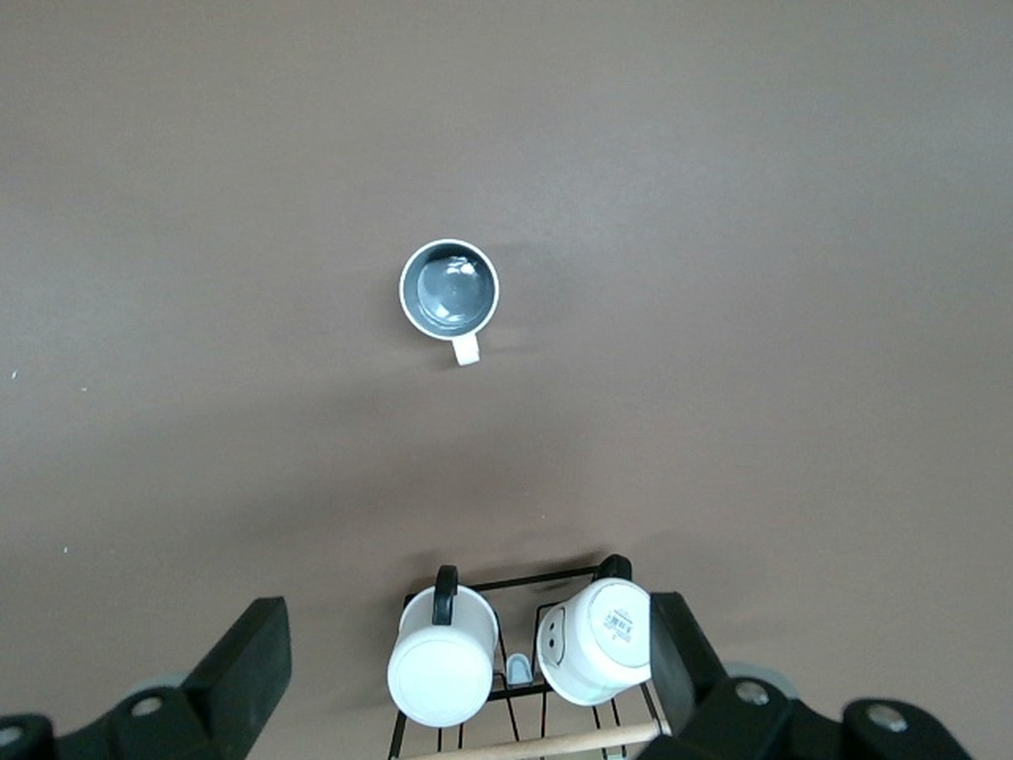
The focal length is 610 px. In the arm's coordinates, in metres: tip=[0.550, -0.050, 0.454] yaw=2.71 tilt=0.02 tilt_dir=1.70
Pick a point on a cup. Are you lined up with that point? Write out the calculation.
Cup: at (440, 661)
Going straight down, the gripper lands at: (489, 381)
Offset right in the picture ≈ -0.042 m
Offset up in the picture ≈ -0.206 m
Picture right, in the arm's axes = (cos(yaw), sin(yaw)) = (cos(2.71), sin(2.71)) = (-0.908, 0.418)
Picture up, in the arm's axes = (-sin(yaw), cos(yaw)) = (-0.418, -0.908)
Move = offset right × picture right + offset up × picture up = -0.042 × (-0.908, 0.418) + (-0.206) × (-0.418, -0.908) = (0.124, 0.169) m
Target = tip + move = (0.550, -0.050) + (0.124, 0.169) = (0.674, 0.119) m
Length of the move = √(0.124² + 0.169²) = 0.210 m
Lined up (within 0.02 m)? 0.210 ≥ 0.02, so no
